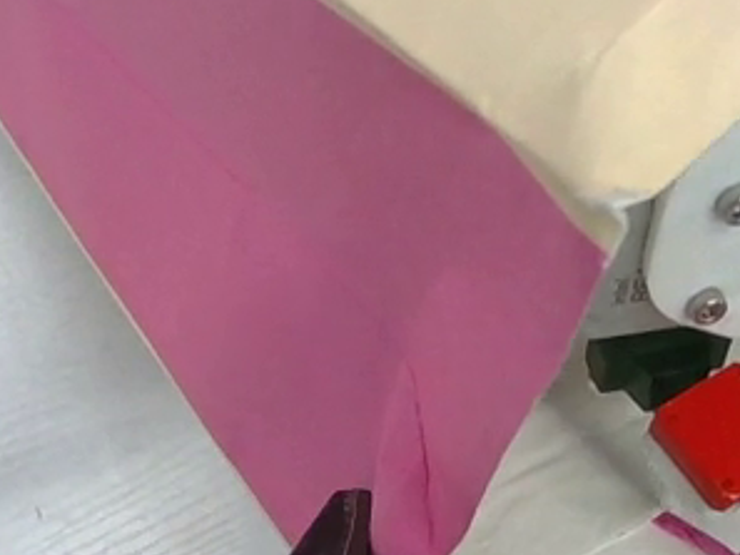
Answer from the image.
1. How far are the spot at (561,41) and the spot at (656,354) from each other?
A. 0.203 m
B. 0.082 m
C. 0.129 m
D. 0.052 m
B. 0.082 m
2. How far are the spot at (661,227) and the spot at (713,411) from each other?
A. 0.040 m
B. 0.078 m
A. 0.040 m
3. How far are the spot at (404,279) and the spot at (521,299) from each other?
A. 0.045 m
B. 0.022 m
B. 0.022 m
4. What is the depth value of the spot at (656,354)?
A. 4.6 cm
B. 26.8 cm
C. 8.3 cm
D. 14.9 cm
D. 14.9 cm
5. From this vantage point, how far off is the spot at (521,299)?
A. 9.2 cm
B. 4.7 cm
A. 9.2 cm
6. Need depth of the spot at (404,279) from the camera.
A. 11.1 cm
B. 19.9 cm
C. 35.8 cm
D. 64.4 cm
A. 11.1 cm
